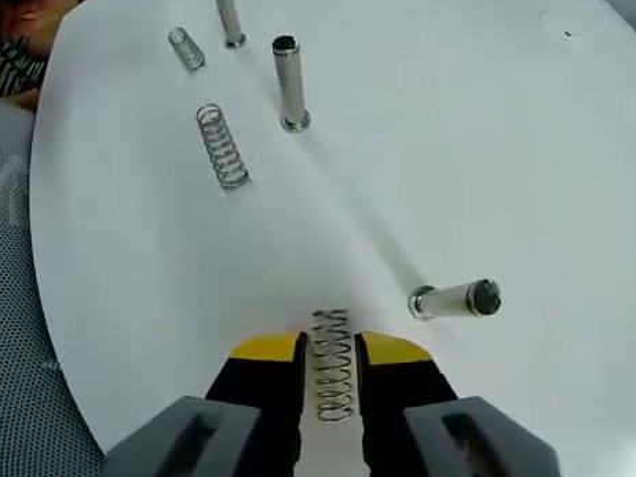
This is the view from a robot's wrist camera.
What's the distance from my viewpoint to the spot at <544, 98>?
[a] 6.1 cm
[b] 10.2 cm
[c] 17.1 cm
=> [c]
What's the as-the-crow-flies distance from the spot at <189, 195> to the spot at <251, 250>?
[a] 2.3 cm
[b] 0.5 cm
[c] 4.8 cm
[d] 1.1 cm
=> [c]
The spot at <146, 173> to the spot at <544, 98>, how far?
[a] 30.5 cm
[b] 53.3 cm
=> [a]
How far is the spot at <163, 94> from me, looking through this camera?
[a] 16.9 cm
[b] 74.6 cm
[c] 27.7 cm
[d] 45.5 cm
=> [a]
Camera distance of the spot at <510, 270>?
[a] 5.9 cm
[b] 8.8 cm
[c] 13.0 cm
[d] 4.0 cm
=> [c]
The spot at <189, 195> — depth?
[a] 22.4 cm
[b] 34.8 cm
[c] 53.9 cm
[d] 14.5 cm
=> [d]
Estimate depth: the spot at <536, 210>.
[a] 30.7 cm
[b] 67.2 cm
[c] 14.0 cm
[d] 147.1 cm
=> [c]
